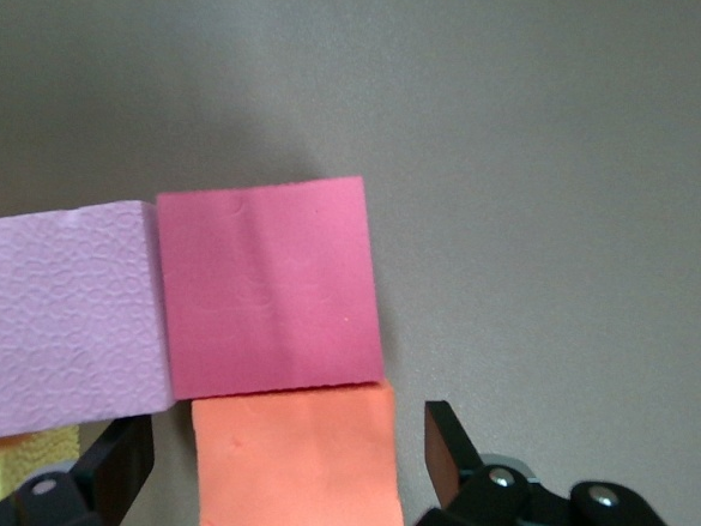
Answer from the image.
Question: Say whether the lilac block located at x=49, y=336 is left of the gripper. (yes/no)
Answer: Yes.

Question: Could you tell me the side and height adjustment to line the gripper up with the crimson block located at x=265, y=286? Give it in mm. Roughly is fine. Leave out the unit. Count left and up as positive.
Answer: [5, 51]

Question: How far off is the orange block located at x=294, y=437 from the hand's fingertips? Give it in mm. Roughly is fine. Leave out the unit.
Answer: 36

Question: The lilac block located at x=49, y=336: how far above or below the gripper axis, as the wrist camera sees it? Give it in mm. Roughly is fine. Leave out the unit. Positive means up.
Answer: 40

